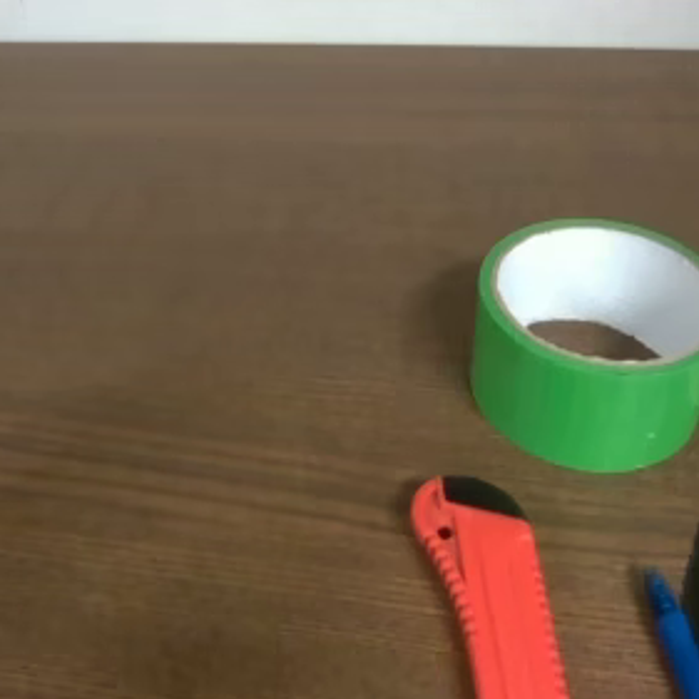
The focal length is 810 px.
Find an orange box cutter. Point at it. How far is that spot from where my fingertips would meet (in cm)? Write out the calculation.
Where the fingertips would meet: pixel (307, 561), depth: about 9.5 cm
Orange box cutter: pixel (468, 518), depth: about 26.1 cm
Forward = object depth - fingertip depth = 26.1 - 9.5 = 16.6 cm
Right of the fingertips: about 5.2 cm
Down from the fingertips: about 4.7 cm
Distance = sqrt(forward^2 + right^2 + down^2) = sqrt(16.6^2 + 5.2^2 + 4.7^2) = 18.0 cm
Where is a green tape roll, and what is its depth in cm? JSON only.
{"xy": [600, 414], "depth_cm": 27.3}
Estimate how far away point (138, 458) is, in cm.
30.8
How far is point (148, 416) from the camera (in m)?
0.325
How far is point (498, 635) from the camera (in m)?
0.232
